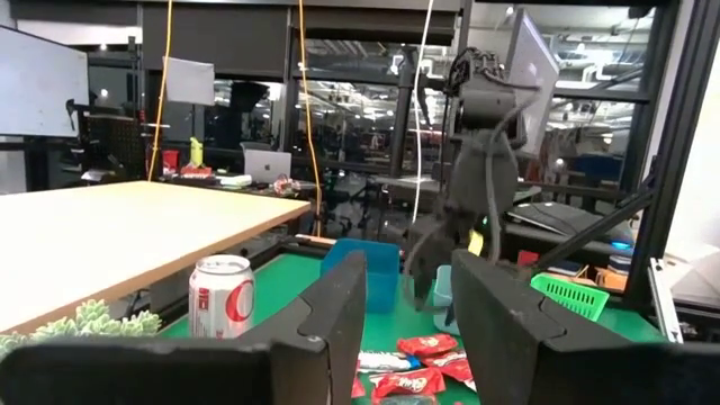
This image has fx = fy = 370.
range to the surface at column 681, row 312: 665 millimetres
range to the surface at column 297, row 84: 3288 millimetres
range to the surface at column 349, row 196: 3576 millimetres
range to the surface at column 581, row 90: 2913 millimetres
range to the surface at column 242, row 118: 3415 millimetres
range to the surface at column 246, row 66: 3265 millimetres
